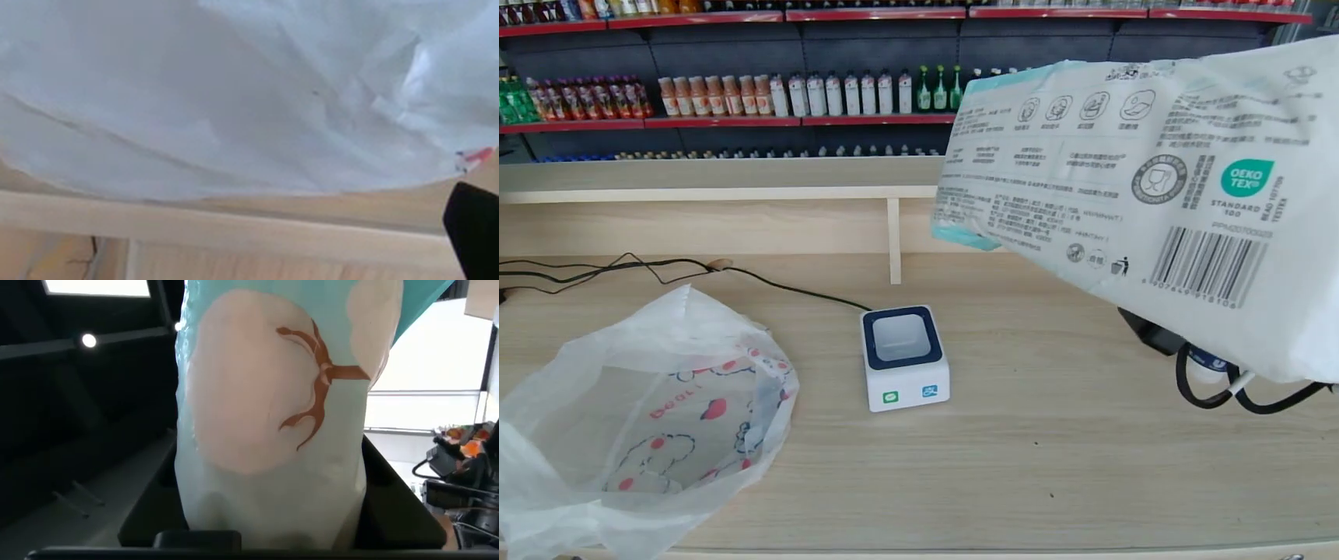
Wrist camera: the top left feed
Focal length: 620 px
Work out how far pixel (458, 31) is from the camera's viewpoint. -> Approximately 16.0cm
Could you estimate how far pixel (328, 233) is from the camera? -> Approximately 25.6cm
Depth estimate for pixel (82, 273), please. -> Approximately 95.4cm
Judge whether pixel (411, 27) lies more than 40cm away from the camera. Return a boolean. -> False
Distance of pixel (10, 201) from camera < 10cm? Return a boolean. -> False
